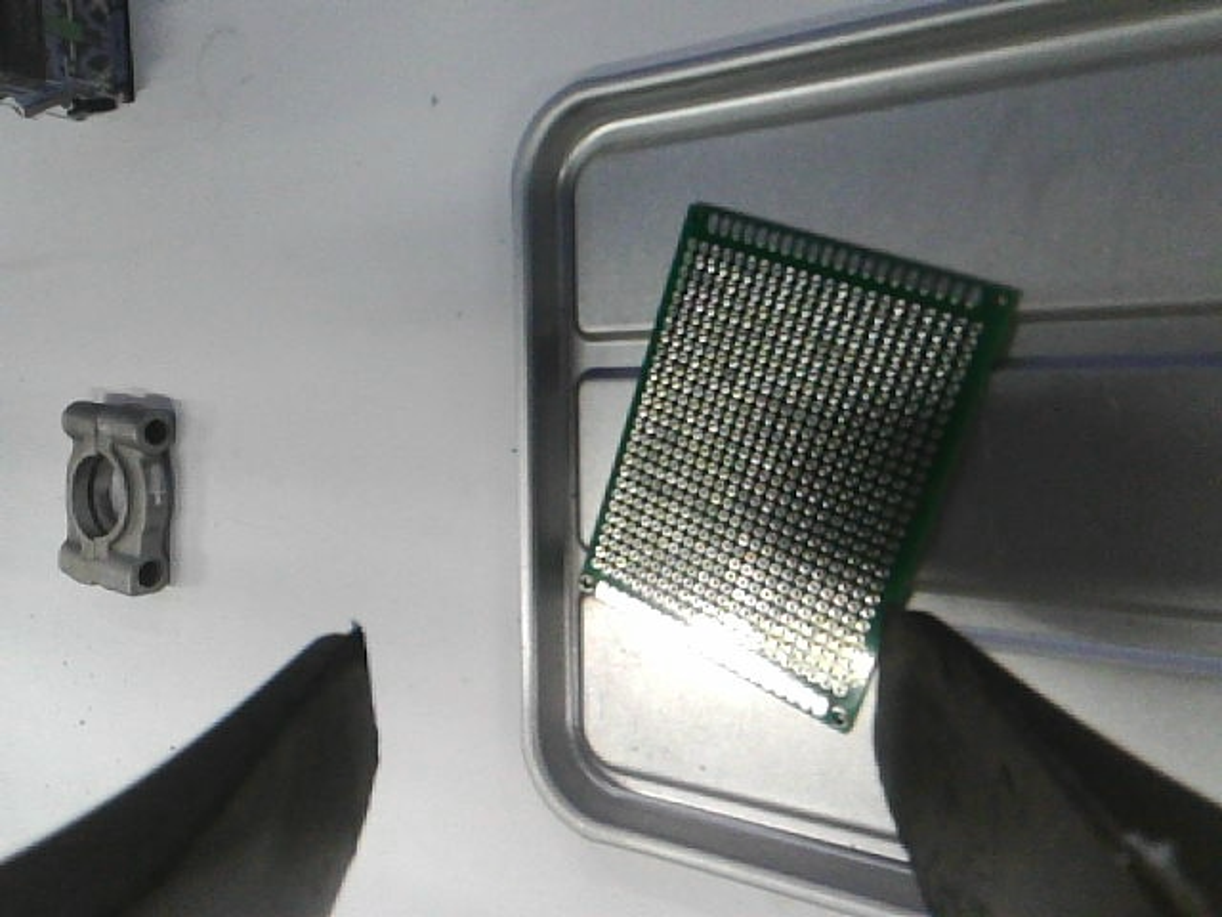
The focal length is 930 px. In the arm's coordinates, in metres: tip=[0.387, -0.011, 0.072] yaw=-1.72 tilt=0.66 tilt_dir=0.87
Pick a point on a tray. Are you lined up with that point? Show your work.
Tray: pixel (1024, 144)
Going straight down, the gripper lands at: (809, 599)
Offset right in the picture ≈ 0.036 m
Offset up in the picture ≈ 0.075 m
Picture right, in the arm's axes = (cos(yaw), sin(yaw)) = (cos(-1.72), sin(-1.72)) = (-0.149, -0.989)
Picture up, in the arm's axes = (-sin(yaw), cos(yaw)) = (0.989, -0.149)
Move = offset right * picture right + offset up * picture up = 0.036 * (-0.149, -0.989) + 0.075 * (0.989, -0.149) = (0.069, -0.047) m
Goal = tip + move = (0.387, -0.011) + (0.069, -0.047) = (0.456, -0.058) m
Length of the move = sqrt(0.069^2 + (-0.047)^2) = 0.083 m
Lined up (within 0.02 m)? 0.083 >= 0.02, so no
